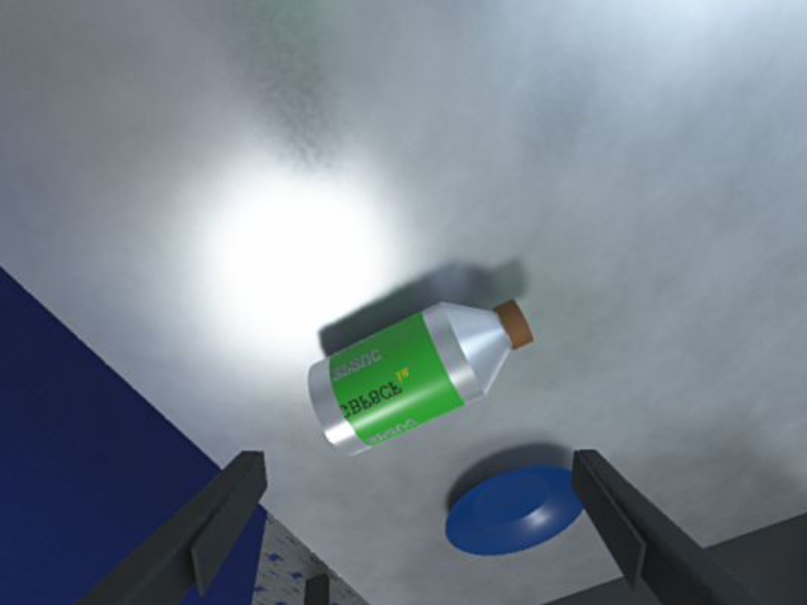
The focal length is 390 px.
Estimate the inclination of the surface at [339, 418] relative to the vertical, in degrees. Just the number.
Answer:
63
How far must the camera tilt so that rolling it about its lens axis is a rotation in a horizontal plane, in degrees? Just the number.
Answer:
30
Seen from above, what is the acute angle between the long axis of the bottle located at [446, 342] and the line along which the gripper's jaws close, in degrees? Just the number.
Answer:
25
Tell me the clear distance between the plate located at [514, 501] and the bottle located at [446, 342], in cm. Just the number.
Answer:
12.6
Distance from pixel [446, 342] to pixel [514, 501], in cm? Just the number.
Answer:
26.9
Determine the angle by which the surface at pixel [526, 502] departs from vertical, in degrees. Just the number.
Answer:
90
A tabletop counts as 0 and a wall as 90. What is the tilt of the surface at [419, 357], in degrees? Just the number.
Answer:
49
